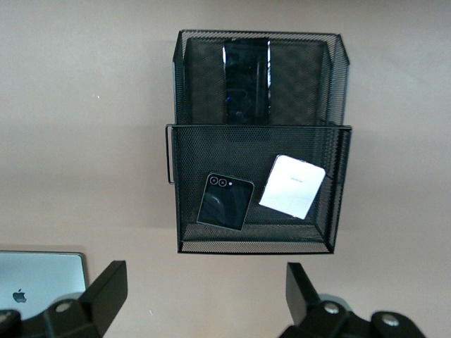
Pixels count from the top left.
(1) Would the phone located at 227,193 remain out ahead of the end effector after it moves 11 centimetres forward?
Solution: Yes.
(2) So is the phone located at 227,193 left of the fingers, or right of them?
Solution: Right.
